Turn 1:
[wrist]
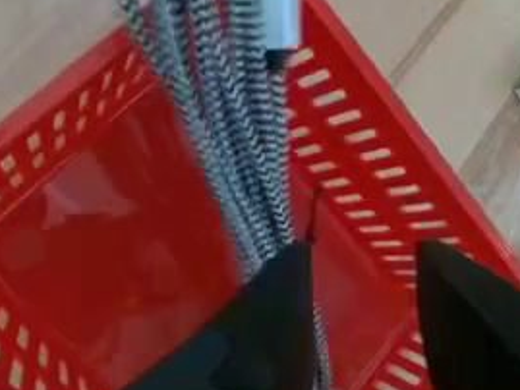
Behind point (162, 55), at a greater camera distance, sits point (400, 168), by 4 cm.
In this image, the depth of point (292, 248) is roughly 10 cm.
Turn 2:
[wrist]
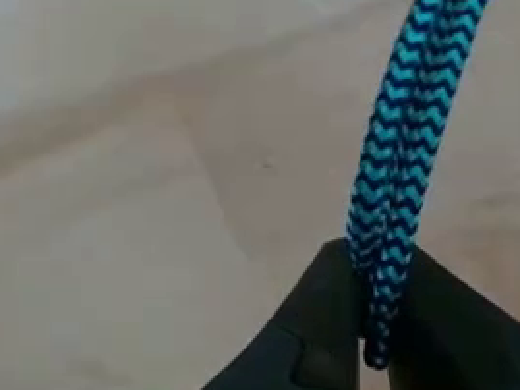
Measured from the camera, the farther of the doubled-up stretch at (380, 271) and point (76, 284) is point (76, 284).
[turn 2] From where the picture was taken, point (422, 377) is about 7 cm away.
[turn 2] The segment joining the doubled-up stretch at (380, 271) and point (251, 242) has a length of 7 cm.
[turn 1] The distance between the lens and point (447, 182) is 16 cm.
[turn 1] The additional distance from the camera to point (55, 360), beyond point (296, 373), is 9 cm.
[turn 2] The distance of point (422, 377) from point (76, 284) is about 9 cm.
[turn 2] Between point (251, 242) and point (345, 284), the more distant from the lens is point (251, 242).
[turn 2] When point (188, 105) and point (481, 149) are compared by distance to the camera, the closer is point (188, 105).
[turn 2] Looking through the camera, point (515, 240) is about 17 cm away.
